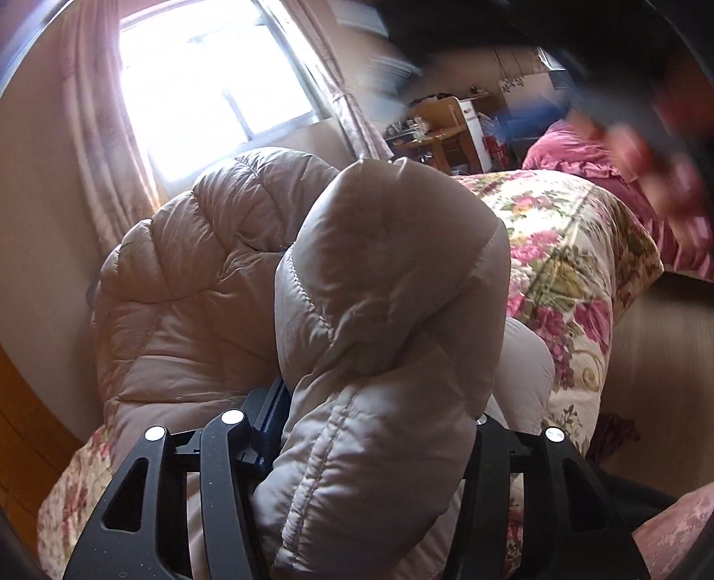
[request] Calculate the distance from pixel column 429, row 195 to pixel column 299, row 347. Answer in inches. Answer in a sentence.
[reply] Taking depth into account, pixel column 429, row 195 and pixel column 299, row 347 are 2.3in apart.
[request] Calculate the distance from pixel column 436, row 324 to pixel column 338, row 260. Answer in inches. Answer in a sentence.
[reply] Taking depth into account, pixel column 436, row 324 and pixel column 338, row 260 are 1.2in apart.
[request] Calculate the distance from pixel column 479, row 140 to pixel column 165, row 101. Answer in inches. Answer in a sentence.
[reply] Taking depth into account, pixel column 479, row 140 and pixel column 165, row 101 are 90.4in apart.
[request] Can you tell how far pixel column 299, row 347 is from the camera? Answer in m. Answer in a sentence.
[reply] Pixel column 299, row 347 is at a depth of 0.082m.
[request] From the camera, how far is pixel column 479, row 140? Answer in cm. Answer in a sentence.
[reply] From where the picture was taken, pixel column 479, row 140 is about 184.7cm away.
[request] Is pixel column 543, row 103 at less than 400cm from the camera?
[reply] yes
